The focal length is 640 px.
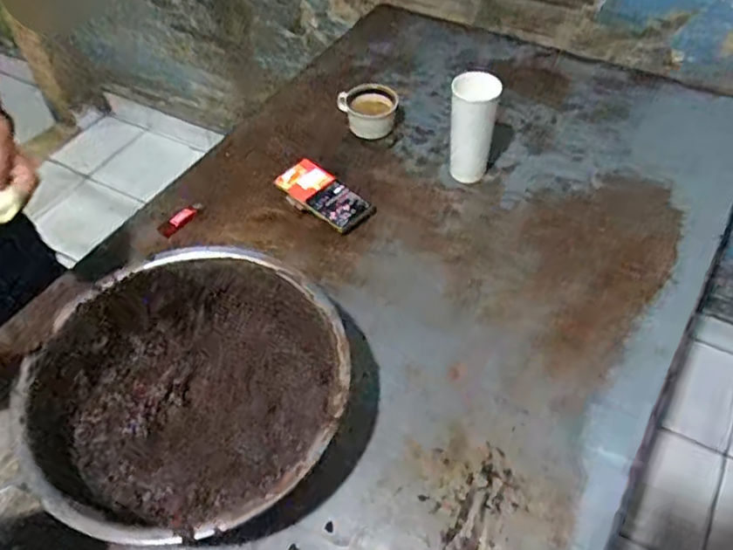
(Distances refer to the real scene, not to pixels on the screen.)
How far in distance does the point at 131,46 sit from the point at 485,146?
156.3 cm

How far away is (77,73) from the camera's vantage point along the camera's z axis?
233.2 cm

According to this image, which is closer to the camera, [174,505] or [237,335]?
[174,505]

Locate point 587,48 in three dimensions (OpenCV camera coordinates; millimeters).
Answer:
(462, -473, 1338)

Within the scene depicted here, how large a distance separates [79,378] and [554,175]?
0.770 meters

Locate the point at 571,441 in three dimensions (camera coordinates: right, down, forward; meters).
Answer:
(0.243, 0.197, 0.760)

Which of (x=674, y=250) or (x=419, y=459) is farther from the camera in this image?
(x=674, y=250)

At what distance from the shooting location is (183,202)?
1038 mm

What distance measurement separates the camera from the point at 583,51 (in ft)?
4.438

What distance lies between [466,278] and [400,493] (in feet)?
1.100

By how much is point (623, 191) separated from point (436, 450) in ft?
1.780

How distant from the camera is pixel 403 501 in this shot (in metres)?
0.726

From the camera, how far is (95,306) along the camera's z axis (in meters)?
0.751

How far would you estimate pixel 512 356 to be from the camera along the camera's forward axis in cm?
83.6

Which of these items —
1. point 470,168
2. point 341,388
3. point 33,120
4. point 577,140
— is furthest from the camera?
point 33,120

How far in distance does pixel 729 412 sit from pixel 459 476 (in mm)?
1151

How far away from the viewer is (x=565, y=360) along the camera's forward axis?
2.743ft

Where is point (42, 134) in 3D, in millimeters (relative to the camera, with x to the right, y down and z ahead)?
(-1227, -530, 2425)

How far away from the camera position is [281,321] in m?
0.776

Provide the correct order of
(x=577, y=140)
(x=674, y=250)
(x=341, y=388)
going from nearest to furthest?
(x=341, y=388), (x=674, y=250), (x=577, y=140)

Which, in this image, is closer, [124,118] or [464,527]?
[464,527]

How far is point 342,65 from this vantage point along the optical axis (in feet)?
4.515

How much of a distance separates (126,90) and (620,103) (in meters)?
1.797
